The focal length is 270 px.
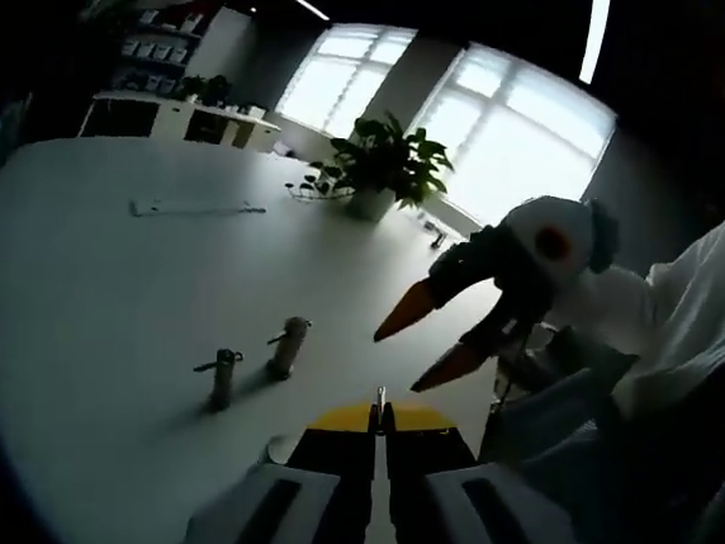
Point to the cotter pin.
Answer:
[380, 398]

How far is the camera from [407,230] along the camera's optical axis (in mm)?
1051

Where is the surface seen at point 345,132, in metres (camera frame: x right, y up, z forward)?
(-0.221, 1.691, 2.951)

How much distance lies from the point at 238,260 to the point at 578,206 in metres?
0.398

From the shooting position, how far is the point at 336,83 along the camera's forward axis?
2.939m

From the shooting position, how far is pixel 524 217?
16.1cm

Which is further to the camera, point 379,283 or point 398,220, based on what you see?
point 398,220

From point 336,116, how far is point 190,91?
1851mm

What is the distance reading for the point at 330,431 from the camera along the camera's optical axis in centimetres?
8.3

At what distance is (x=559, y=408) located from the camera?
0.238 metres

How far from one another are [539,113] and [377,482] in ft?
9.372

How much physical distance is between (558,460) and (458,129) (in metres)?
2.713

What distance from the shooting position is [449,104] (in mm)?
2246

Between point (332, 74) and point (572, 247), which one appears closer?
point (572, 247)

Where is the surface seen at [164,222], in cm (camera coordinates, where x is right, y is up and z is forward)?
(-31.2, 8.2, 33.4)

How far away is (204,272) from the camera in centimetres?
30.3

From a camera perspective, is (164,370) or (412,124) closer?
(164,370)

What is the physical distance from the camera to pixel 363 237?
70.5cm
